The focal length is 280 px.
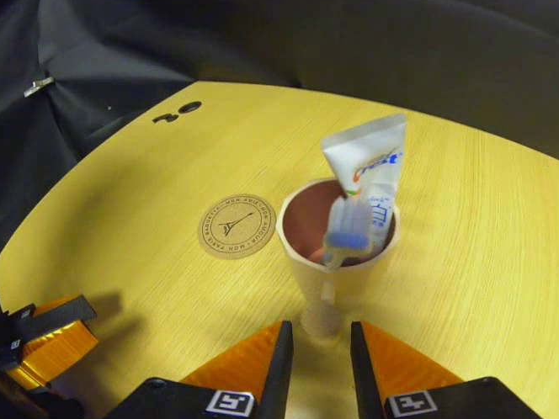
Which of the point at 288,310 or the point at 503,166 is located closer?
the point at 288,310

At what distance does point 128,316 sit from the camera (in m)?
0.239

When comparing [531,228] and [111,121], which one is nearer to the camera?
[531,228]

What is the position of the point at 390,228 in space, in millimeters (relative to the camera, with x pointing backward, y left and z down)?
(-138, -59, 12)

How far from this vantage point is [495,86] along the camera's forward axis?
0.789 feet

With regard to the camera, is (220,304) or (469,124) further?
(469,124)

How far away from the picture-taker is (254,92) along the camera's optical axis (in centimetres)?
52.7

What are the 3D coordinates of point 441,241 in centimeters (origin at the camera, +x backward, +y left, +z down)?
(-22.8, -15.5, 3.6)

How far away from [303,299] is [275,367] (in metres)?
0.128

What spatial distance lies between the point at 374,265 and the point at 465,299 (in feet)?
0.450

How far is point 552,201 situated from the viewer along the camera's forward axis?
0.706ft

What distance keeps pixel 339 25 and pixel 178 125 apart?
1.180ft

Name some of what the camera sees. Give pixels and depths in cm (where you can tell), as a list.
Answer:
- cup handle [320, 315]
- bench [496, 275]: 18.8 cm

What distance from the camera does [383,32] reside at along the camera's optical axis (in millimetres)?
270

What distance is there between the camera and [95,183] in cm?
42.9

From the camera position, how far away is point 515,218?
0.219 m

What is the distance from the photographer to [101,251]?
1.017 ft

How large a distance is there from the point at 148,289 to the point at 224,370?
204mm
